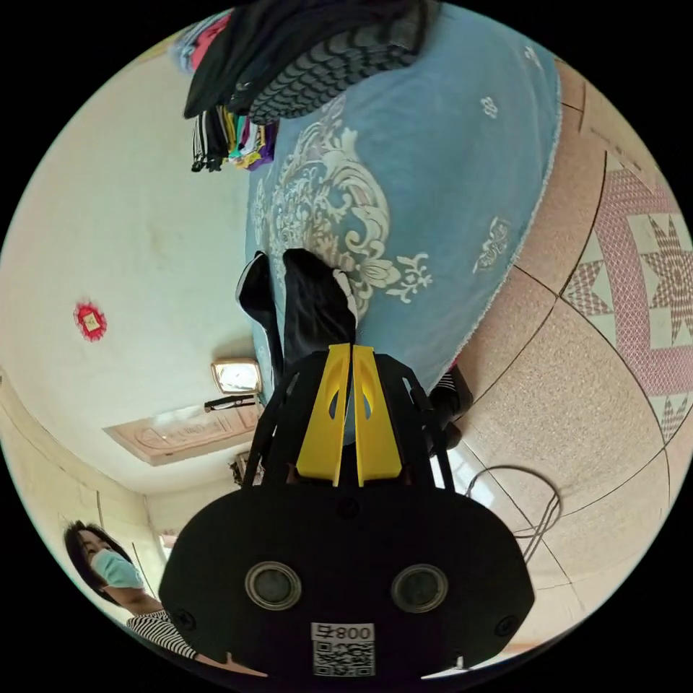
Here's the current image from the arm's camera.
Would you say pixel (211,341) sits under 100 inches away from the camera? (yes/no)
yes
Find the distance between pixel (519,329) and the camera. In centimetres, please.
Approximately 45.8 centimetres.
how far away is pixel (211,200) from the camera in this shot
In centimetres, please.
64.4 centimetres from the camera.
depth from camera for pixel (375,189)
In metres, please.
0.139 metres.
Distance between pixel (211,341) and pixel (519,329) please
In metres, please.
About 1.548 metres apart.
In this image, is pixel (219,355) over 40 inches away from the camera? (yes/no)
yes
